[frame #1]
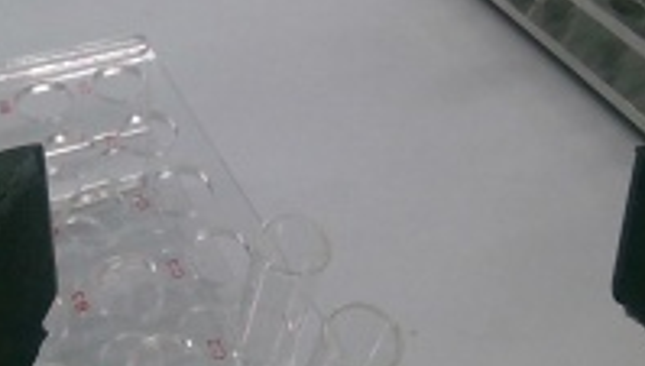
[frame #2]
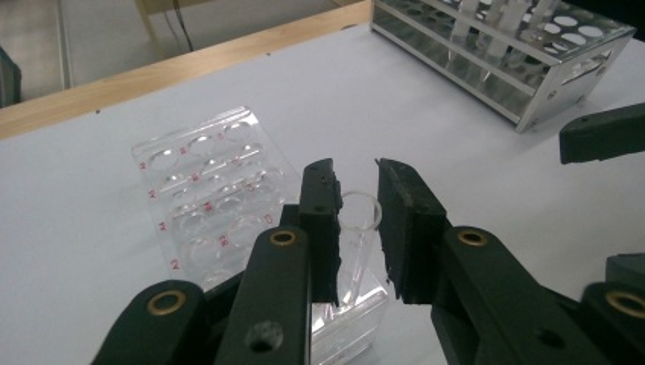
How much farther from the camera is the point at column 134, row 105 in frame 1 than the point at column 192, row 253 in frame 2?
53 millimetres

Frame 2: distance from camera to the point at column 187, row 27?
about 1955 millimetres

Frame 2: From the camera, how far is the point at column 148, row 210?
about 258 millimetres

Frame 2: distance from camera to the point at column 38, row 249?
about 237 millimetres

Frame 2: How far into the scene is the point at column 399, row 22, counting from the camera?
about 393 millimetres

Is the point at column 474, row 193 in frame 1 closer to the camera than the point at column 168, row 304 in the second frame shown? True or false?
false

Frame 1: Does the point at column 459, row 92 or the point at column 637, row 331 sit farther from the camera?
the point at column 459, row 92

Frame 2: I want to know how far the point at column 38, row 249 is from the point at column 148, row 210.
about 77 millimetres

